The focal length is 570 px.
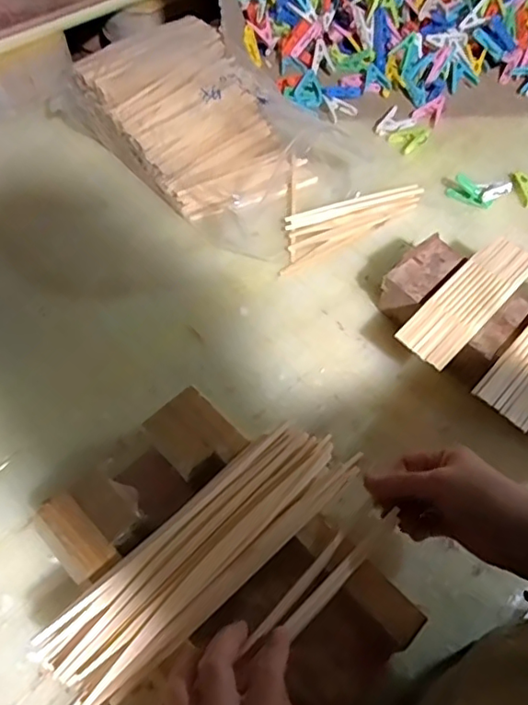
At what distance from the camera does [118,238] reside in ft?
2.252

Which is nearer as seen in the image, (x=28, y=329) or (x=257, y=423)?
(x=257, y=423)

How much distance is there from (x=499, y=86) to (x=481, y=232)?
1.001 feet

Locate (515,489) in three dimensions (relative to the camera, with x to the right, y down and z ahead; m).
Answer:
(0.176, 0.095, 0.397)

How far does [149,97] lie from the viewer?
674 millimetres

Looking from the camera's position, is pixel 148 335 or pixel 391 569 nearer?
pixel 391 569

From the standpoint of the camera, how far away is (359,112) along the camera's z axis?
0.810m

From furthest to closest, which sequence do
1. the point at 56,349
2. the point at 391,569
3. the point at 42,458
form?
the point at 56,349 > the point at 42,458 > the point at 391,569

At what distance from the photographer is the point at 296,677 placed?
438 millimetres

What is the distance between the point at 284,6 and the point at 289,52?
6.4cm

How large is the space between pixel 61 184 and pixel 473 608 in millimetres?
679

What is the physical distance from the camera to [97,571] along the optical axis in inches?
17.10

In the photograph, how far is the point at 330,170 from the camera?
0.742 metres

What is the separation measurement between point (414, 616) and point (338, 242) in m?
0.419

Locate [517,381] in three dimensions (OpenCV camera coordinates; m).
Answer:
(0.221, 0.025, 0.497)

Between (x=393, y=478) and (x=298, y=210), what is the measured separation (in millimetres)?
390

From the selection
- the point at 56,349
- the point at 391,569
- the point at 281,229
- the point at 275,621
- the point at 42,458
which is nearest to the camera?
the point at 275,621

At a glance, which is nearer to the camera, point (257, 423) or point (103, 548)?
point (103, 548)

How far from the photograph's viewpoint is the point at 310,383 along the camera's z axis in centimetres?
58.5

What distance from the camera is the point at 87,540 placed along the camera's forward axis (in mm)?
445

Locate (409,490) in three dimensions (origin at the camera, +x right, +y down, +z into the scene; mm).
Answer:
(110, 104, 429)

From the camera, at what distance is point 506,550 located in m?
0.401

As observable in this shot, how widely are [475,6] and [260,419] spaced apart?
28.07 inches
